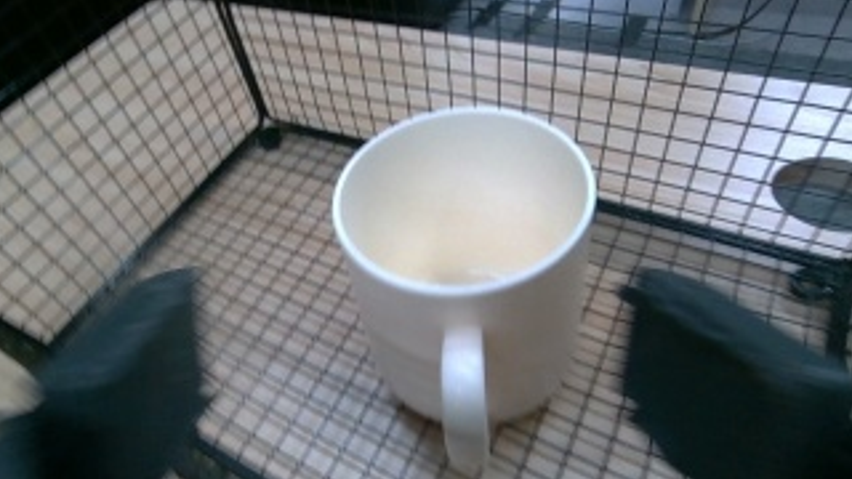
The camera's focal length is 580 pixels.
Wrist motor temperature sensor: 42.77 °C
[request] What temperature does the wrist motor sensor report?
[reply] The wrist motor sensor reports 42.77 °C.
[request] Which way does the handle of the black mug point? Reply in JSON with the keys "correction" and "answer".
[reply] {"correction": "the mug is white, not black", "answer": "towards the camera"}
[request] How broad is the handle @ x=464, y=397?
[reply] Approx. 1 cm.
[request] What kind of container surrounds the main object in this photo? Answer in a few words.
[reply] A black wire mesh basket
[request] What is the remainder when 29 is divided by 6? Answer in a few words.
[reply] The remainder is 5
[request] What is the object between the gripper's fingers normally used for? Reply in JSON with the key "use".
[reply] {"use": "holding drinks such as coffee or tea"}
